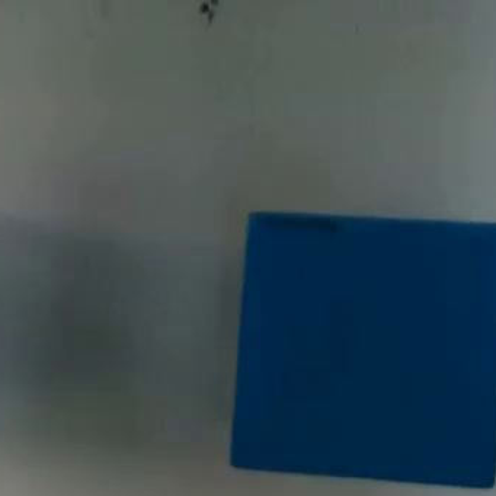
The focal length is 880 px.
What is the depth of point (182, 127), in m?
0.215
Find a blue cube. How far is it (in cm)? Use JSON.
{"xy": [376, 346], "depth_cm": 16.4}
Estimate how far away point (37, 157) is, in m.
0.219
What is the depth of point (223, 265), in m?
0.217
